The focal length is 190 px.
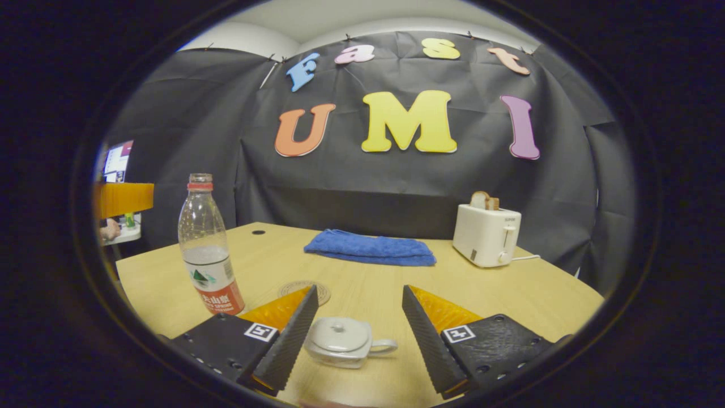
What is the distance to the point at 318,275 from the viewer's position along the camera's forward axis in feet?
1.177

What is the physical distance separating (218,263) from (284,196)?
2.183ft

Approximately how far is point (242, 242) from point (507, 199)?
37.25 inches

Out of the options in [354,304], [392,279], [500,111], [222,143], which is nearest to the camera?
[354,304]

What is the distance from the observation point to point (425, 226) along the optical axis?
63.1 centimetres

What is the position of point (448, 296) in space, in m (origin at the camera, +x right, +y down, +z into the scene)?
(0.157, 0.188, 0.273)

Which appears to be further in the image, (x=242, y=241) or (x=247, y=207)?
(x=247, y=207)

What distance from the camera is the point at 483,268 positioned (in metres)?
0.365

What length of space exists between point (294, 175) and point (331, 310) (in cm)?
66.3

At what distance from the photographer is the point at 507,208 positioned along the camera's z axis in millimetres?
512

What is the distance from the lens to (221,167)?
0.740m

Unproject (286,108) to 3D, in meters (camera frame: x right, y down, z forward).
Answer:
(-0.432, -0.619, 0.800)

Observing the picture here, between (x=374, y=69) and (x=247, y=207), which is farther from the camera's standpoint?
(x=247, y=207)

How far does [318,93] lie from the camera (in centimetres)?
75.2

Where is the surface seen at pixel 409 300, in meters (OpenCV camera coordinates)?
(0.035, 0.082, 0.121)

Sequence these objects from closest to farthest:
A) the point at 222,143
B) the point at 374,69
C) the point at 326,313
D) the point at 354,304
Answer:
the point at 326,313
the point at 354,304
the point at 374,69
the point at 222,143

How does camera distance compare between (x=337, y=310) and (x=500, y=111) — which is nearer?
(x=337, y=310)

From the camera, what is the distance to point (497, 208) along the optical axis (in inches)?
16.21

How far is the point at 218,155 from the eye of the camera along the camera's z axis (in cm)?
71.1

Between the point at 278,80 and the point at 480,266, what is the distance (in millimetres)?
1520

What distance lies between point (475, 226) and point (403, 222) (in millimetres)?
280

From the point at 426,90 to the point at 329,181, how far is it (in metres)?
0.599

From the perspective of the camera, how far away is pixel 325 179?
70.2 centimetres
